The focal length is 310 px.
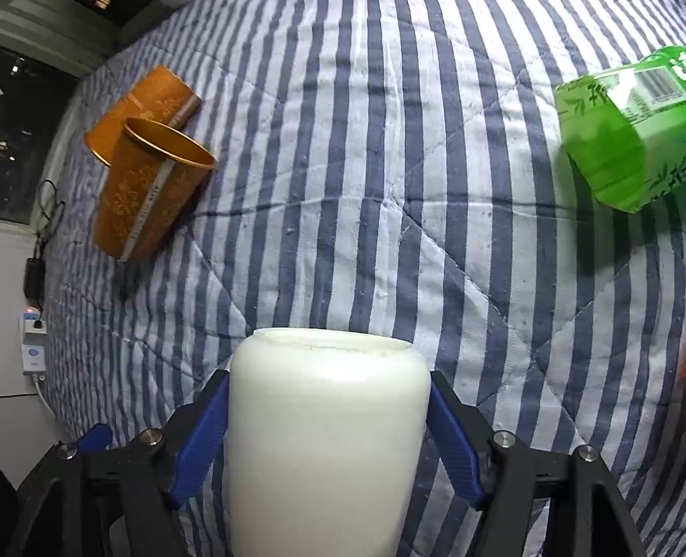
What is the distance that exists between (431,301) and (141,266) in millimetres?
220

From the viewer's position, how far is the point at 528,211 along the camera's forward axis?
0.124 meters

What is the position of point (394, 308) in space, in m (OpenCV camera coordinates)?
(0.024, 0.014, 0.143)

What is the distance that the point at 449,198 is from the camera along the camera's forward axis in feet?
0.456

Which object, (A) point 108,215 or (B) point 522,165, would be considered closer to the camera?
(B) point 522,165

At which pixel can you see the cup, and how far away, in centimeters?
[325,458], 7.8 centimeters

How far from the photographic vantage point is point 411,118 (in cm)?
14.9

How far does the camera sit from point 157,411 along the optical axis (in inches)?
7.68

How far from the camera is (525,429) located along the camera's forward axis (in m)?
0.113

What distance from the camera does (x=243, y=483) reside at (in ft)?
0.267

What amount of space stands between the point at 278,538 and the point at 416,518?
0.286 ft

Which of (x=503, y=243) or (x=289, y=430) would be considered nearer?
(x=289, y=430)

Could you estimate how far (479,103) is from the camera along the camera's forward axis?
0.136 meters

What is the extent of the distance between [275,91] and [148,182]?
4.14 inches

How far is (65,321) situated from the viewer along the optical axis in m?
0.284

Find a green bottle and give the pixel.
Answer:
(645, 128)

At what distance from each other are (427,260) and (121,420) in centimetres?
29.0

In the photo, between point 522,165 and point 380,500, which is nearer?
point 380,500

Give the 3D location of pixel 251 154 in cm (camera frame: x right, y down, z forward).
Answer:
(-5.8, -8.0, 18.5)
